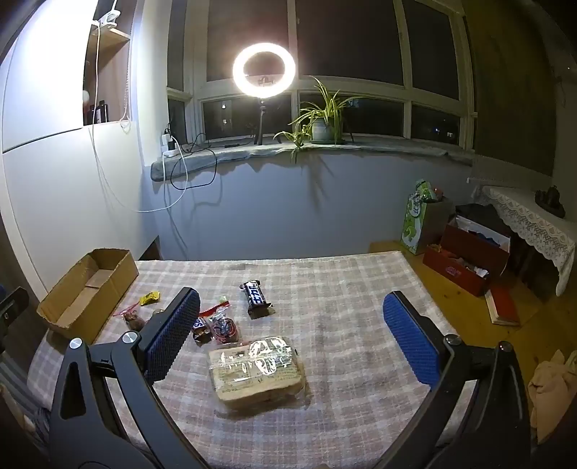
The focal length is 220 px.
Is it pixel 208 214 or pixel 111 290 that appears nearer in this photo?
pixel 111 290

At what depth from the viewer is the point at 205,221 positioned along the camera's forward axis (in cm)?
88.3

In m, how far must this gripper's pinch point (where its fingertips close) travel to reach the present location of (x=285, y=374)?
0.156

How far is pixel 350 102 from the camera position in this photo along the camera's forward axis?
1.416 m

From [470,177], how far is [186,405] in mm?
1317

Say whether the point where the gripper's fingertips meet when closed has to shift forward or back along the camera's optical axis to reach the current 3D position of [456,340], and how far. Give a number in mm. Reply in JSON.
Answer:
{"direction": "back", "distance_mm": 69}

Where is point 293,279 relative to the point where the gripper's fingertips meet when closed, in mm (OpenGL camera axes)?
(6, -65, -292)

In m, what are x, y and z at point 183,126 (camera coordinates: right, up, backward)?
(-0.749, 0.705, -1.315)

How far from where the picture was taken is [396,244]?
94.8 cm

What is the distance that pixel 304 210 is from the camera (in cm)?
89.0

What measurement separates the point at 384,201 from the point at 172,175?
0.887m

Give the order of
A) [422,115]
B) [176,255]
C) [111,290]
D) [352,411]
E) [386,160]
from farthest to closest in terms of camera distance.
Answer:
1. [422,115]
2. [176,255]
3. [386,160]
4. [111,290]
5. [352,411]

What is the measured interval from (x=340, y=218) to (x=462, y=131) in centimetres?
173.0

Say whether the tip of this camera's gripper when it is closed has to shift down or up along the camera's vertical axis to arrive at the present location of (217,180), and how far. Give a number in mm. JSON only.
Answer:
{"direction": "up", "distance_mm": 217}

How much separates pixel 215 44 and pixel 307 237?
1.507 metres

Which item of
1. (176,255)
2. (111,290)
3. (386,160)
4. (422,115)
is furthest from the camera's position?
(422,115)

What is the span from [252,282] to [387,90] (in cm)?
170.0

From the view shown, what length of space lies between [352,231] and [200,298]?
72.7 cm

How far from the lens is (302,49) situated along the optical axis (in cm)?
120.3

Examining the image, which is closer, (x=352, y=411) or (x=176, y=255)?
(x=352, y=411)

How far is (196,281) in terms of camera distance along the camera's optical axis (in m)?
0.417

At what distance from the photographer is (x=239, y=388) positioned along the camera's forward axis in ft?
0.638

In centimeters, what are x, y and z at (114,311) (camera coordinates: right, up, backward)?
(-35.0, -16.9, -31.7)

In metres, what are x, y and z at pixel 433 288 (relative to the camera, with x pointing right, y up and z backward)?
(0.520, -0.222, -0.663)

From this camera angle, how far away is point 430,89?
1.318 meters

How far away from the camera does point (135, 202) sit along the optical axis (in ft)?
2.331
